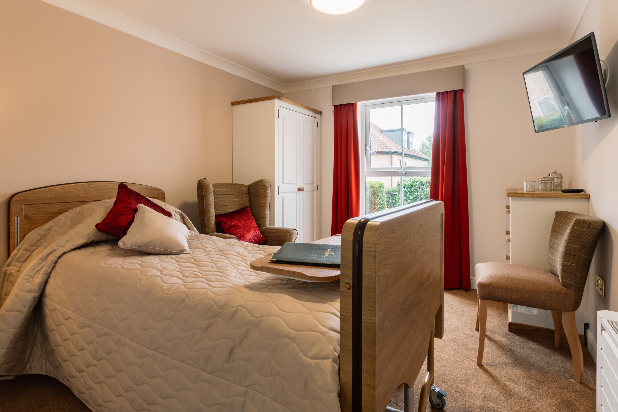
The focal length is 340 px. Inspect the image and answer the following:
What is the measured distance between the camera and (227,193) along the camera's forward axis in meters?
3.27

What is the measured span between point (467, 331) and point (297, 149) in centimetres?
251

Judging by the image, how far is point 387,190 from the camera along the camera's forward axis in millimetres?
4176

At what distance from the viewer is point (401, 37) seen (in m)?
3.01

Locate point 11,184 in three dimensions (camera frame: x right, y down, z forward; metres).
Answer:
(-1.84, -0.13, 2.10)

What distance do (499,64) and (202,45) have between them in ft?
9.51

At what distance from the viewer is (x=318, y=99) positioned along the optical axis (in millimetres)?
4379

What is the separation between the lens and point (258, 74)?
404 cm

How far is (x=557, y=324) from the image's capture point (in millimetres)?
2205

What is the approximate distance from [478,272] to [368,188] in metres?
2.17

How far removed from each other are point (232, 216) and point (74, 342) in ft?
5.45

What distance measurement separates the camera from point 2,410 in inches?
63.2

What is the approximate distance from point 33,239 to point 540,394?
2.96 meters

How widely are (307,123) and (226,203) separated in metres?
1.54

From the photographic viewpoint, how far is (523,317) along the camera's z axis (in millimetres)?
2449

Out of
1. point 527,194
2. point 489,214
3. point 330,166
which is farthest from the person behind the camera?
point 330,166

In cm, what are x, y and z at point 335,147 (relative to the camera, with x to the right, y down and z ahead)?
(33, -74, 427)

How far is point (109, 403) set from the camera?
1422 millimetres

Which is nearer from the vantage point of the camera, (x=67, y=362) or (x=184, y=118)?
(x=67, y=362)

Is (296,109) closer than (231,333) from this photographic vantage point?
No

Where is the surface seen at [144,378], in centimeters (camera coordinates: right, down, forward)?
(-62, 65, 128)

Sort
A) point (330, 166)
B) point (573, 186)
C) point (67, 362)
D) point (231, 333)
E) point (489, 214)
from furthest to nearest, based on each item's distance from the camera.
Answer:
1. point (330, 166)
2. point (489, 214)
3. point (573, 186)
4. point (67, 362)
5. point (231, 333)

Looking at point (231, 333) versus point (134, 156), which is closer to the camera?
point (231, 333)
